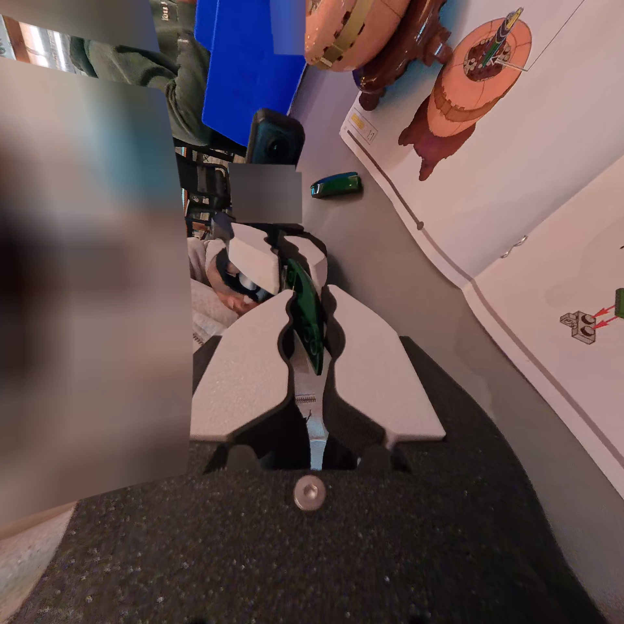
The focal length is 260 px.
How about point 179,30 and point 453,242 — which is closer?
point 453,242

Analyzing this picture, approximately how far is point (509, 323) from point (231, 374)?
0.393 ft

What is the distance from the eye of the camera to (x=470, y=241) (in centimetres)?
13.2

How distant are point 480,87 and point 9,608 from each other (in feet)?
1.432

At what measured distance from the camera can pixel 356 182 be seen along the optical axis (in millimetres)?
210

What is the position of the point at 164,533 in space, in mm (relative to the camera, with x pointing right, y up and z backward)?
(-25, -37, -44)

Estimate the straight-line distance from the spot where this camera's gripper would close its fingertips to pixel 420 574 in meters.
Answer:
0.116

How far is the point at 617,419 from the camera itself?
9.1 cm

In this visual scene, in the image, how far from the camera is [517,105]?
4.61 inches

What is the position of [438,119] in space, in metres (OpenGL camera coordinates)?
(0.075, 0.114, -0.155)

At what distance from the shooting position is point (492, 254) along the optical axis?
12.6cm

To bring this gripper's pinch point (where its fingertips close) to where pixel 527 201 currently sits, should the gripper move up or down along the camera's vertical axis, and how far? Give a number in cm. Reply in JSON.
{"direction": "up", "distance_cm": 3.7}

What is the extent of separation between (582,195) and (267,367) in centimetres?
13.2

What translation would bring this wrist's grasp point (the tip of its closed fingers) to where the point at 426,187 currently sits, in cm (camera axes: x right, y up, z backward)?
(7.0, 6.4, -1.3)

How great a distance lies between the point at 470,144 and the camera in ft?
0.444

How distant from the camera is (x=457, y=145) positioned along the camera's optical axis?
141 millimetres

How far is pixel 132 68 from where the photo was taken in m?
0.674

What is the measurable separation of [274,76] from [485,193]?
0.316m

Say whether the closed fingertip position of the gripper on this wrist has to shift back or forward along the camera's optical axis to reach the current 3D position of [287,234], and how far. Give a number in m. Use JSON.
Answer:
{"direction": "forward", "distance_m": 0.088}

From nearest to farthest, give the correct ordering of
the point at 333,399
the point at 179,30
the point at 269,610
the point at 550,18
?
the point at 269,610 → the point at 333,399 → the point at 550,18 → the point at 179,30

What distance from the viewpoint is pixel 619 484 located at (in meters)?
0.090

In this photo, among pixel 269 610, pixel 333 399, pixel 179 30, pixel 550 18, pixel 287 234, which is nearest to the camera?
pixel 269 610

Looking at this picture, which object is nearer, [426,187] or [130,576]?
[130,576]

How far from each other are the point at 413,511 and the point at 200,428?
49 millimetres

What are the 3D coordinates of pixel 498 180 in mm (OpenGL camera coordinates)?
(86, 61, -121)

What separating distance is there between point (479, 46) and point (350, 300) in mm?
152

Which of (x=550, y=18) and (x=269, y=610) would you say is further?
(x=550, y=18)
